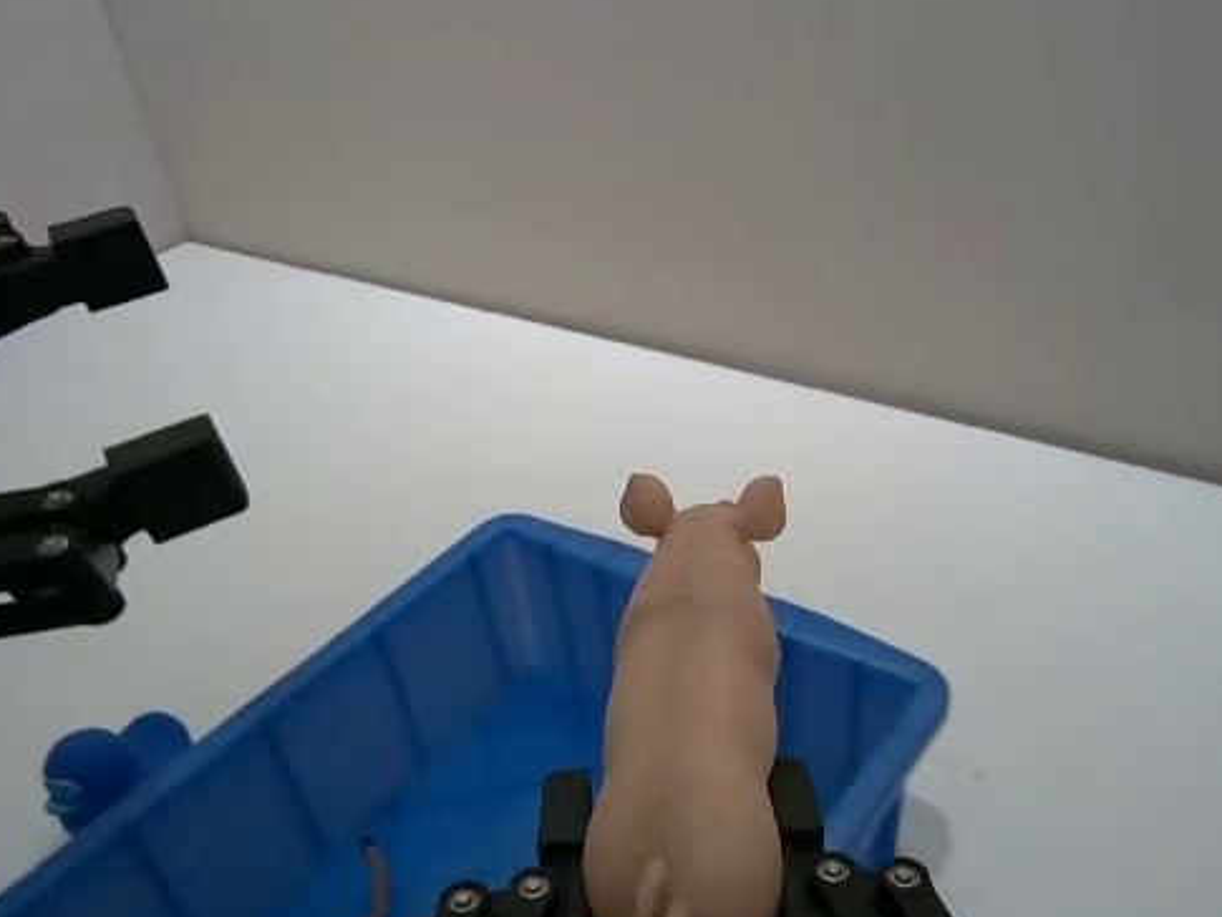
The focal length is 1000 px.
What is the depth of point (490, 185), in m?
0.624
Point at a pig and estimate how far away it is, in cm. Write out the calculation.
Pixel: (684, 847)
Edge pixels: (604, 735), (773, 737)
Size in the image = √((773 − 604)² + (737 − 735)²) = 169 px
Actual size ≈ 2.7 cm
Distance from the camera = focal length × actual size ÷ size in the image = 1000 × 2.7 ÷ 169 = 16.0 cm
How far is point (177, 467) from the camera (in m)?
0.174
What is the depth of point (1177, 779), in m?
0.334
